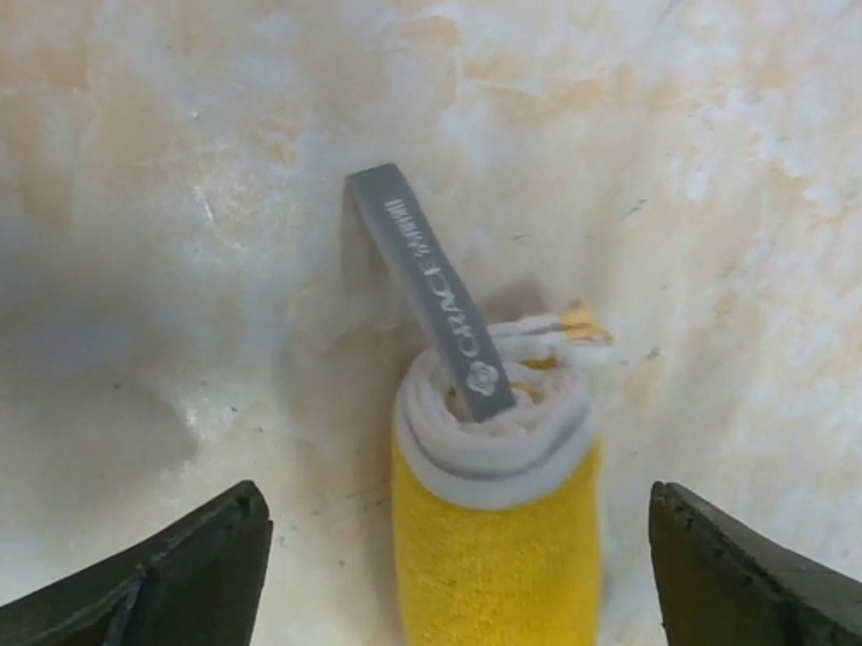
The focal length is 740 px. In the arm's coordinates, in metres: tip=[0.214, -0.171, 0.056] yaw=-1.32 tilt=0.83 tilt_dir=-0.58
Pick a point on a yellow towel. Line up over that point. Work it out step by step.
Yellow towel: at (497, 552)
Going straight down, the gripper lands at: (418, 479)
Gap right in the picture ≈ 0.011 m
Gap up in the picture ≈ -0.016 m
Picture right, in the arm's axes = (cos(yaw), sin(yaw)) = (cos(-1.32), sin(-1.32)) = (0.248, -0.969)
Picture up, in the arm's axes = (-sin(yaw), cos(yaw)) = (0.969, 0.248)
Move = gap right · picture right + gap up · picture up = 0.011 · (0.248, -0.969) + (-0.016) · (0.969, 0.248) = (-0.013, -0.015) m
Goal = tip + move = (0.214, -0.171) + (-0.013, -0.015) = (0.201, -0.186) m
Length of the move = √((-0.013)² + (-0.015)²) = 0.01985 m
Lined up before moving (within 0.02 m)? 0.01985 < 0.02, so yes
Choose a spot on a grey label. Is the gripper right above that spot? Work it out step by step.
Grey label: at (411, 251)
Going straight down, the gripper lands at: (418, 479)
Gap right in the picture ≈ 0.009 m
Gap up in the picture ≈ 0.045 m
Picture right, in the arm's axes = (cos(yaw), sin(yaw)) = (cos(-1.32), sin(-1.32)) = (0.248, -0.969)
Picture up, in the arm's axes = (-sin(yaw), cos(yaw)) = (0.969, 0.248)
Move = gap right · picture right + gap up · picture up = 0.009 · (0.248, -0.969) + 0.045 · (0.969, 0.248) = (0.046, 0.002) m
Goal = tip + move = (0.214, -0.171) + (0.046, 0.002) = (0.260, -0.169) m
Length of the move = √(0.046² + 0.002²) = 0.046 m
Lined up (within 0.02 m)? 0.046 ≥ 0.02, so no
